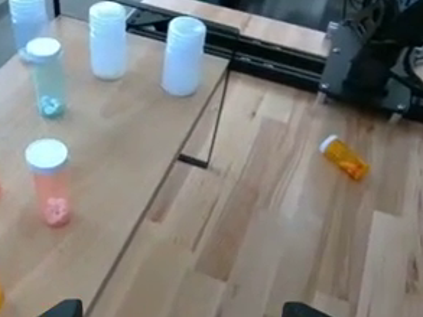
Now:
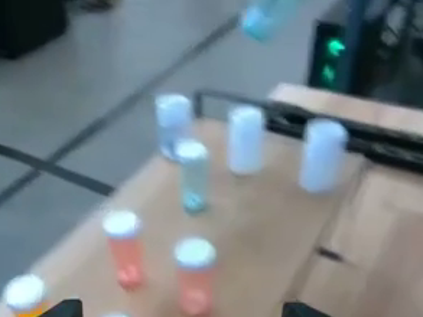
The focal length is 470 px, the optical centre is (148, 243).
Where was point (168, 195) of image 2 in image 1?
[24, 101]
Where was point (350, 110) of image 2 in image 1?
[217, 17]
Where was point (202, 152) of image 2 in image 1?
[59, 50]
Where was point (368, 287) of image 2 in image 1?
[234, 193]
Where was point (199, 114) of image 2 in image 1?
[58, 12]
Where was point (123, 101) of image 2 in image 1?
out of view
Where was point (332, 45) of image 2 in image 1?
out of view
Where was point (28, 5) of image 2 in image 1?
out of view
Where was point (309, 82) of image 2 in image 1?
out of view
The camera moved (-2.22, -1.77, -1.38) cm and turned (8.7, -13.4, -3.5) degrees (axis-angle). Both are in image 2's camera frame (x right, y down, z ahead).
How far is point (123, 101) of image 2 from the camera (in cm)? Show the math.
Same point in image 1: out of view, so can't triangulate
Depth by eye ≈ 275.4 cm
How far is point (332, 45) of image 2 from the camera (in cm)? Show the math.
Same point in image 1: out of view, so can't triangulate
Depth by eye ≈ 195.2 cm
